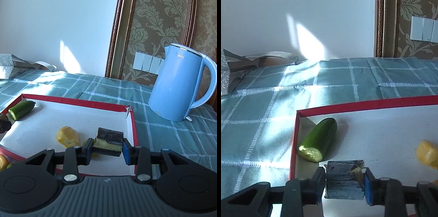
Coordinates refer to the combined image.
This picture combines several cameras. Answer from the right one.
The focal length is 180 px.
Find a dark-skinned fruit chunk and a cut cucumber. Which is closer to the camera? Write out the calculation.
Dark-skinned fruit chunk: pixel (343, 179), depth ~ 13.0 cm
Cut cucumber: pixel (318, 140), depth ~ 23.1 cm
Compare the depths: 13.0 < 23.1
Closer to the camera: dark-skinned fruit chunk
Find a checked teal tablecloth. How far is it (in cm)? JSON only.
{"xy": [253, 118], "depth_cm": 32.0}
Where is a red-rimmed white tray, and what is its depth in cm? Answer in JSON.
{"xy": [374, 105], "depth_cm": 29.4}
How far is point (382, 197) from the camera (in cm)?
9.8
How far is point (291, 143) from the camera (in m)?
0.270
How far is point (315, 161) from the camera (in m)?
0.237
